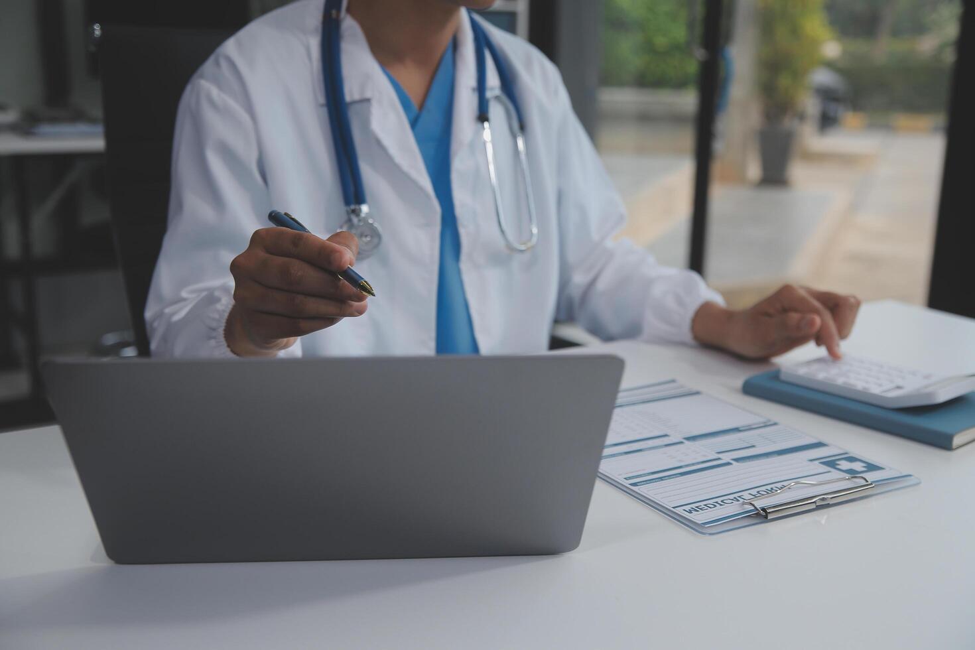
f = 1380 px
Operator: Please tell me the depth of the pen seen at (300, 228) as seen from the camera.
Robot: 99.6 cm.
Operator: Guess how far the laptop is from the lens.
Robot: Around 85.9 cm.
Operator: how much further is point (452, 182) than the clipboard seen at (728, 461) from the cam
Robot: Just about 40.2 cm.
Operator: How far into the scene is point (325, 482), counting from the camera?
Robot: 87.1 cm or so.
Operator: Let me know the depth of point (530, 445).
Robot: Close to 86.7 cm.
Operator: I need the actual distance from the laptop seen at (335, 456) to the pen seen at (300, 228), not the on-screen one.
Robot: ~20.8 cm
Operator: How far is point (452, 182) away from point (325, 482)?
Robot: I get 64.8 cm.
Operator: How far away does point (175, 46) sit from the point where this was shot?
Robot: Depth: 146.0 cm.
